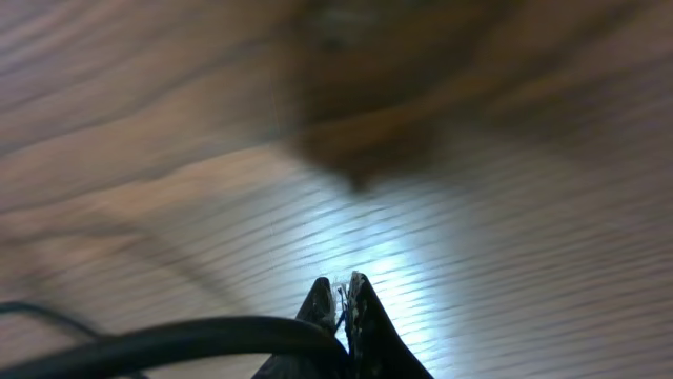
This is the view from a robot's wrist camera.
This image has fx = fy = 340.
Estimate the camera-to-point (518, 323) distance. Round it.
5 inches

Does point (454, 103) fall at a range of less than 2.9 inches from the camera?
No

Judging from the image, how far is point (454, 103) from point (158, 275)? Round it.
6 inches

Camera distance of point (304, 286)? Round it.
6 inches

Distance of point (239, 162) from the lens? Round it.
5 inches

